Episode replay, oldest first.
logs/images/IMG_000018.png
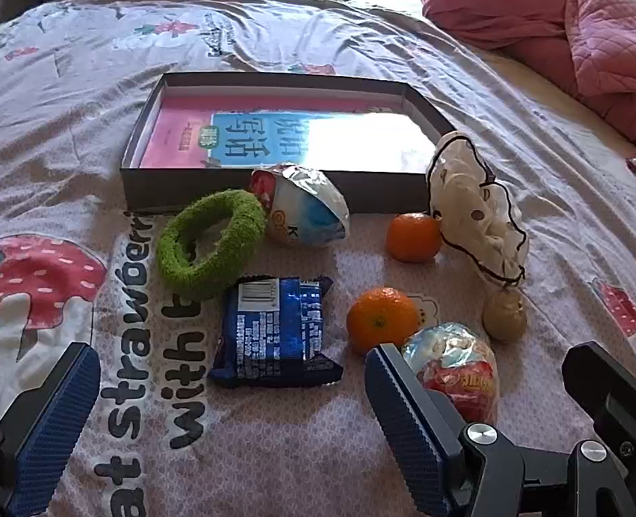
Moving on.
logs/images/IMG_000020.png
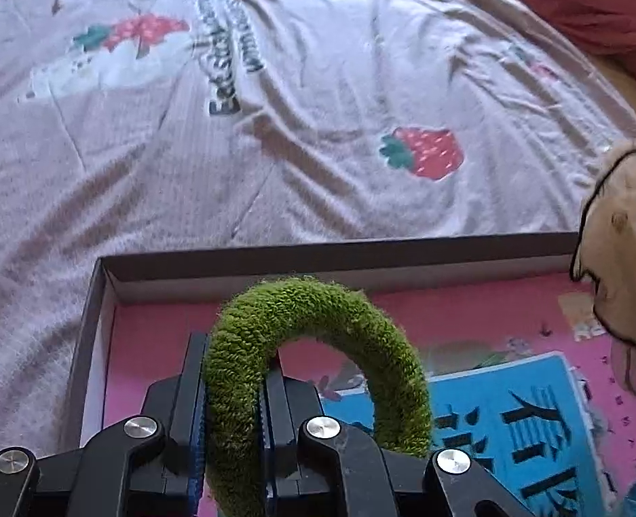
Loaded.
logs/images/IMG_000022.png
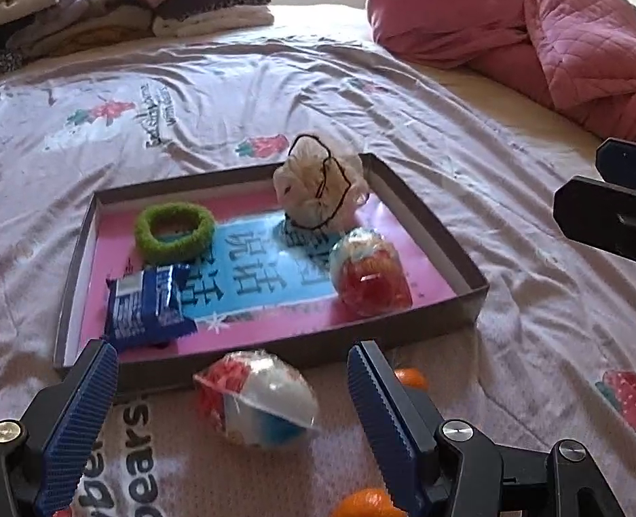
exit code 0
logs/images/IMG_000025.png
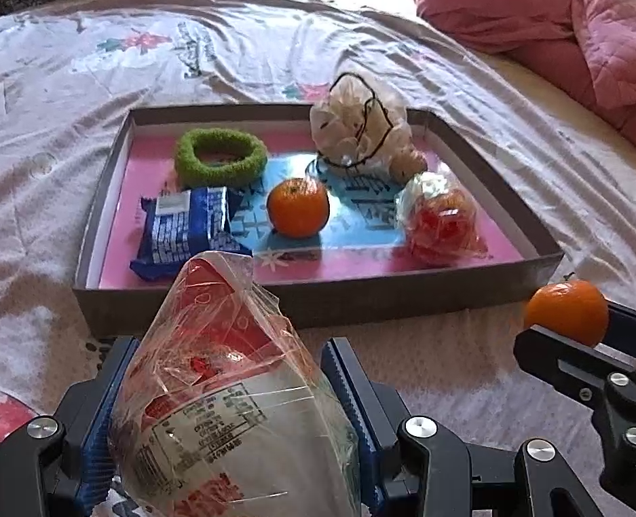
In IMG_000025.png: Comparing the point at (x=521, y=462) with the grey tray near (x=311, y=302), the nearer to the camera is the point at (x=521, y=462).
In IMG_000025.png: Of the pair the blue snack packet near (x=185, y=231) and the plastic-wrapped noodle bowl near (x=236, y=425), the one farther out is the blue snack packet.
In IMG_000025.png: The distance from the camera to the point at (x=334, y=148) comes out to 33.8cm.
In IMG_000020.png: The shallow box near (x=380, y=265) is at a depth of 19.7cm.
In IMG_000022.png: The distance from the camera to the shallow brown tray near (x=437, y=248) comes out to 35.3cm.
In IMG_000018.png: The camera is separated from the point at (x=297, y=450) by 18.2cm.
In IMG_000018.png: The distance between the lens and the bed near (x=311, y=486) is 17.2cm.
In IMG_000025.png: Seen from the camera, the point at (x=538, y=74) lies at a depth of 76.8cm.
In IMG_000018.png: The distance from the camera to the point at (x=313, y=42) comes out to 64.8cm.
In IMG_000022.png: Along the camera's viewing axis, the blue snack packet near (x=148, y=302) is 26.8cm out.
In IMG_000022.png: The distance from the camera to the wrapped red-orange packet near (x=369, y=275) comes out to 27.6cm.
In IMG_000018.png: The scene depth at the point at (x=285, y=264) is 26.6cm.
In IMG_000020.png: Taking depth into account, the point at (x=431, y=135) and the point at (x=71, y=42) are 34.3cm apart.
